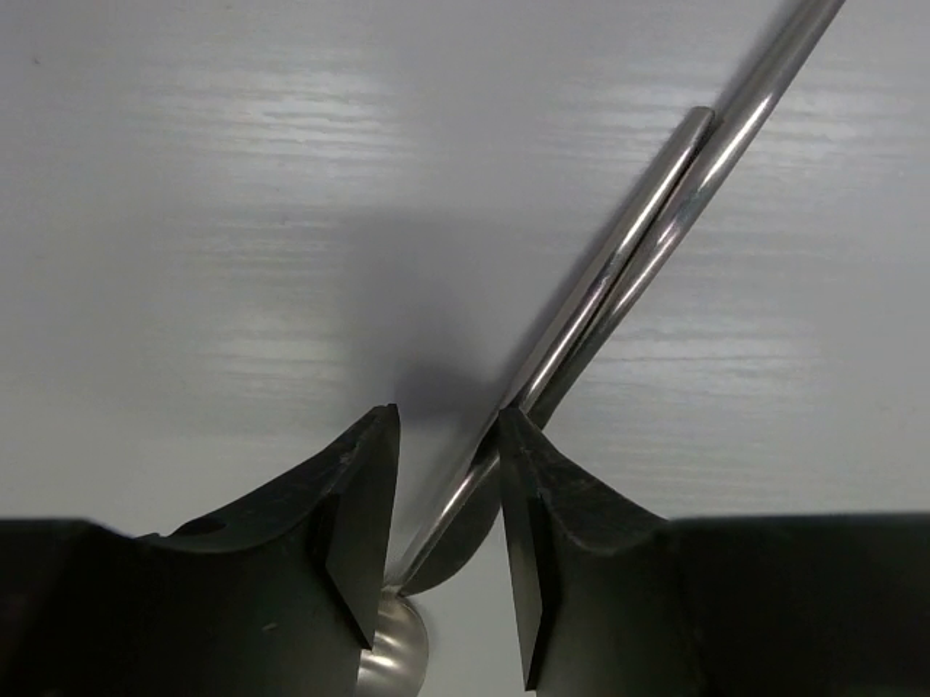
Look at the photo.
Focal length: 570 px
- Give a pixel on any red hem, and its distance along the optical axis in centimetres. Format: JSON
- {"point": null, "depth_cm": null}
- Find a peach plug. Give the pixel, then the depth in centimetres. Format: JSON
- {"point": null, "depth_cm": null}
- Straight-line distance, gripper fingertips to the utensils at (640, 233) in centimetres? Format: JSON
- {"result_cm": 6.7}
